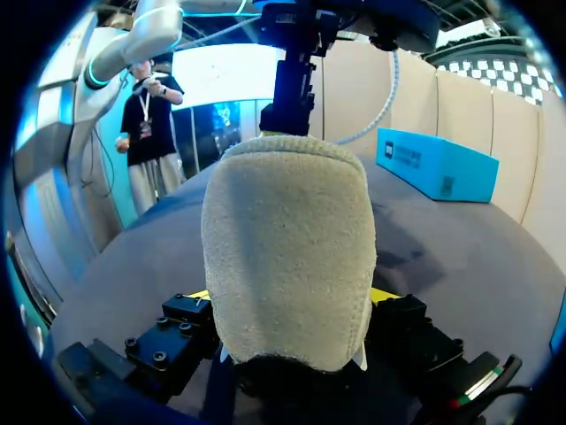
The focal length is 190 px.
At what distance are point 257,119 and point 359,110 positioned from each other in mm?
1024

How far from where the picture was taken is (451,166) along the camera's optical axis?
0.296 metres

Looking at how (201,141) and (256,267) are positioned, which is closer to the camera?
(256,267)

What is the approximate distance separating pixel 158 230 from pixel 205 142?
1838mm

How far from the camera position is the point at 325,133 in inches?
67.59

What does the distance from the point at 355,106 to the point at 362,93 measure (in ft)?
0.537

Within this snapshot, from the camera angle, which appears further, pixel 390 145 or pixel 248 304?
pixel 390 145

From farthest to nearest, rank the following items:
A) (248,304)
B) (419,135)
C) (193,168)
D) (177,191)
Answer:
(193,168)
(177,191)
(419,135)
(248,304)

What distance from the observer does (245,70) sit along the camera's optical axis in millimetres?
1297

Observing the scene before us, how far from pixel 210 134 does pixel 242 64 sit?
2.747 ft

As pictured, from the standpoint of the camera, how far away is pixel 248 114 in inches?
68.01

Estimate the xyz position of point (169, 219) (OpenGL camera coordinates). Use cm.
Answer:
(-22.8, -0.2, -28.2)

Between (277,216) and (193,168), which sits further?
(193,168)

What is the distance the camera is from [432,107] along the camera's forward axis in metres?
1.414

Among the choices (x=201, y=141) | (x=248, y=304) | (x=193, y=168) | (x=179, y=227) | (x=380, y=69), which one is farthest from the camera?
(x=193, y=168)

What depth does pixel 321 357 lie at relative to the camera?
0.047 m

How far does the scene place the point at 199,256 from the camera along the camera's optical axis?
0.650 feet

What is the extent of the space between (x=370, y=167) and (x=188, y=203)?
54.2 centimetres

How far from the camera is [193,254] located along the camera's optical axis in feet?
0.658

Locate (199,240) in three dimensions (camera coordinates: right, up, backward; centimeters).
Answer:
(-13.0, -3.0, -22.7)

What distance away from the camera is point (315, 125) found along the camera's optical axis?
170.9cm

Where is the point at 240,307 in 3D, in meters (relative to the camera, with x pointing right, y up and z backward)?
(-0.017, -0.028, -0.052)

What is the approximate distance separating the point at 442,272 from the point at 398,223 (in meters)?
0.114
